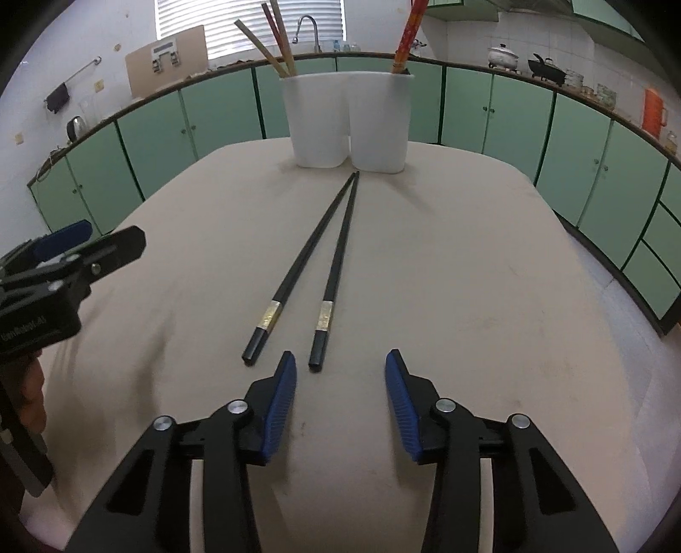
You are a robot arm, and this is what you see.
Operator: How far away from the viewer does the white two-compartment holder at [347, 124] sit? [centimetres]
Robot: 25.8 cm
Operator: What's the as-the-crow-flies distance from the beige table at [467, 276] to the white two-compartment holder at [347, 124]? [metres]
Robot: 0.220 m
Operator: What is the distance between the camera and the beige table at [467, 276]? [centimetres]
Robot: 16.2 cm
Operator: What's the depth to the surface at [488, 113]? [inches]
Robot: 47.8 in
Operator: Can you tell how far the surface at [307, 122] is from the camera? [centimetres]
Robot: 25.4 cm
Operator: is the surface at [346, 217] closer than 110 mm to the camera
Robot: Nope
